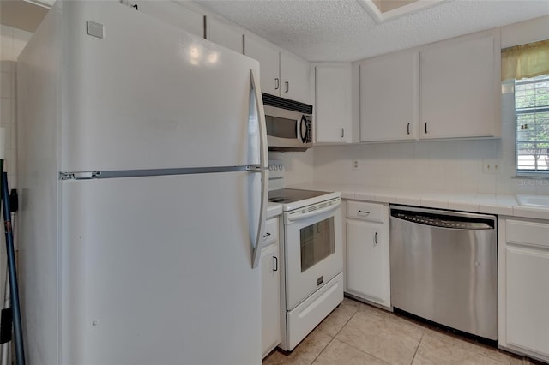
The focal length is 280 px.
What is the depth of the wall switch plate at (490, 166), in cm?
222.5
